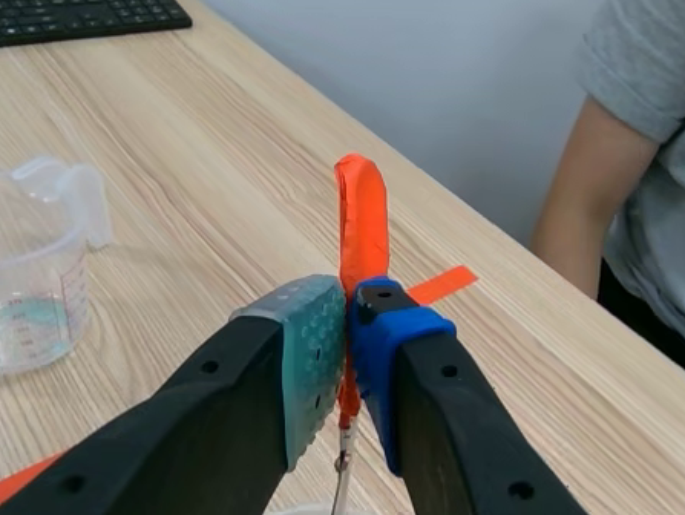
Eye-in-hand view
please estimate depth for the spot at pixel (616,463)
=> From the lens, the spot at pixel (616,463) is about 13.4 inches away.
please estimate depth for the spot at pixel (247,77)
=> From the lens, the spot at pixel (247,77) is about 26.4 inches away.
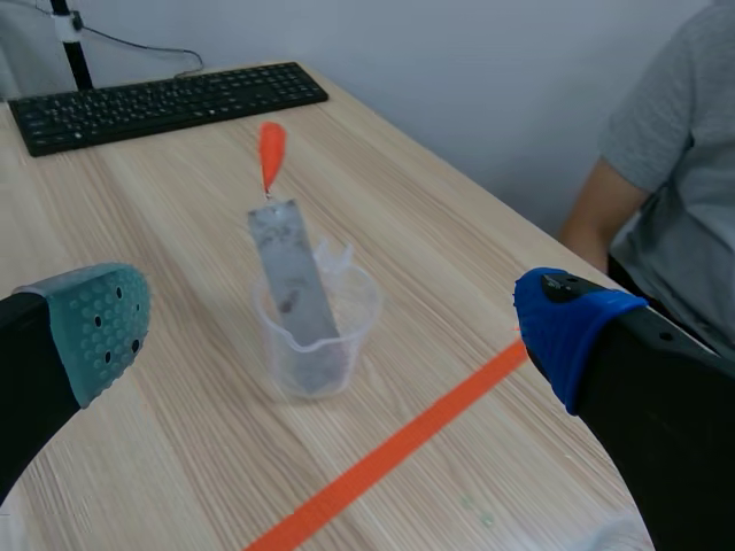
please estimate depth for the spot at pixel (109,224)
=> From the lens, the spot at pixel (109,224) is about 18.6 inches away.
please estimate depth for the spot at pixel (207,284)
=> From the lens, the spot at pixel (207,284) is about 17.1 inches away.
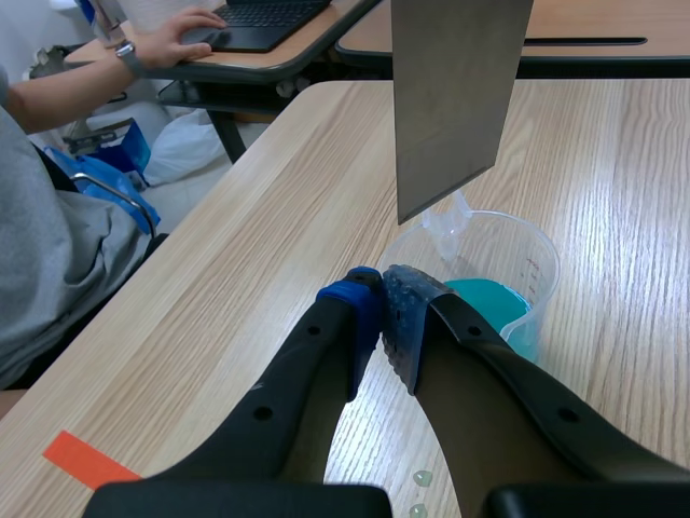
please estimate depth for the spot at pixel (246,49)
=> From the lens, the spot at pixel (246,49) is about 29.8 inches away.
please estimate depth for the spot at pixel (499,437)
=> From the lens, the spot at pixel (499,437) is about 3.0 inches away.
